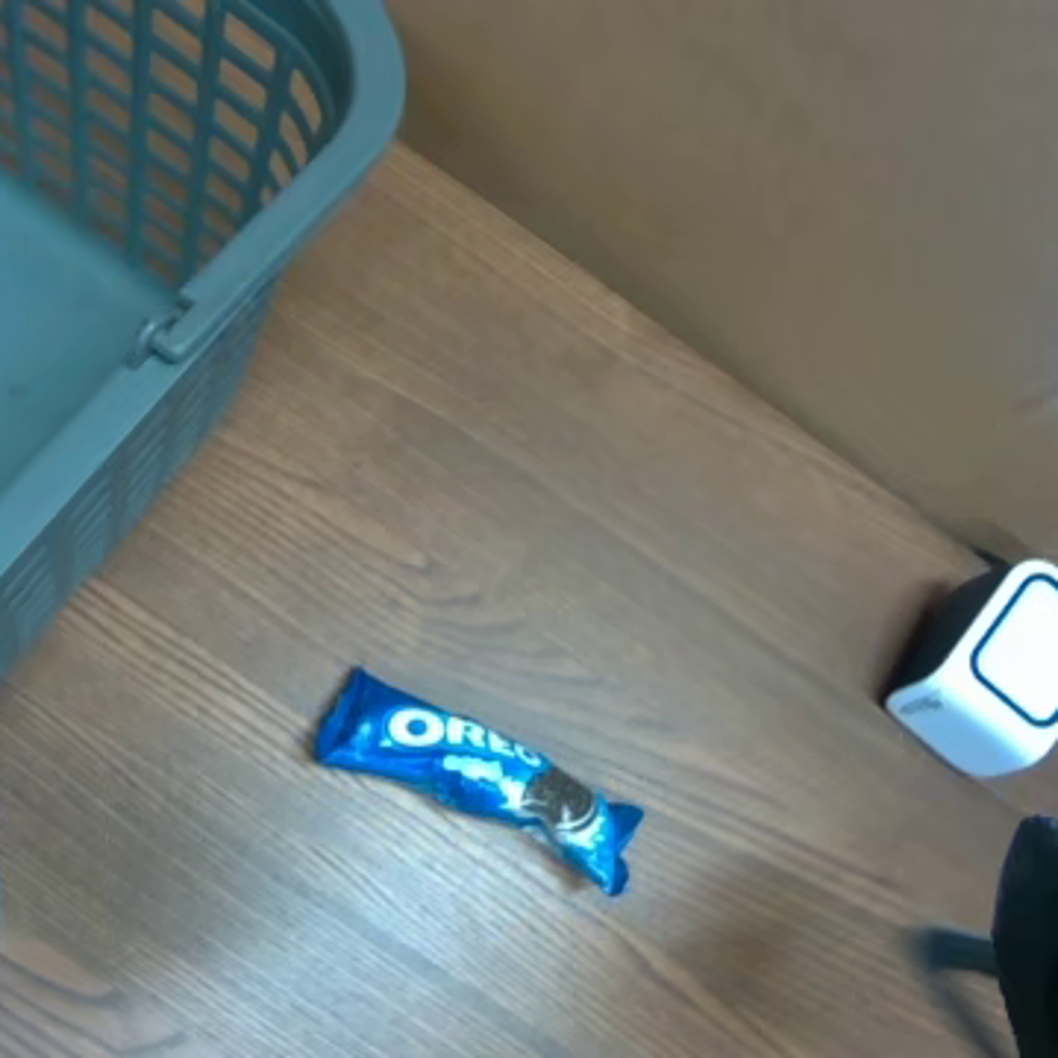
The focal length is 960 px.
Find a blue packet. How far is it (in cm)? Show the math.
Position in the image: (398, 739)
Opposite edges: (330, 711), (624, 846)
Apparent size = √((624 - 330)² + (846 - 711)²) = 324 px
True size ≈ 17.8 cm
Depth = focal length × true size / apparent size = 960 × 17.8 / 324 = 52.7 cm
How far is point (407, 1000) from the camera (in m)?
0.51
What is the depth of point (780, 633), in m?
0.65
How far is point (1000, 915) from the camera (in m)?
0.09
